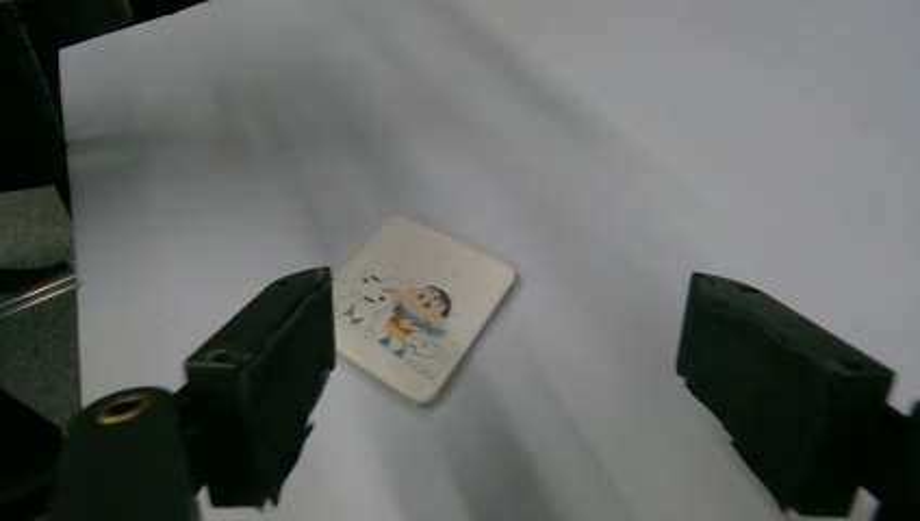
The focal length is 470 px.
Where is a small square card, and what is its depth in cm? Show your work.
Pixel: (419, 287)
Edges: (366, 367), (451, 239)
Span in pixels = √((451 − 366)² + (367 − 239)²) = 154 px
Real span ≈ 5.8 cm
Distance = focal length × real span / span in pixels = 470 × 5.8 / 154 = 17.7 cm
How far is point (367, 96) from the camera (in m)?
0.245
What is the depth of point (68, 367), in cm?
96.9
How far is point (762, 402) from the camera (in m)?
0.068
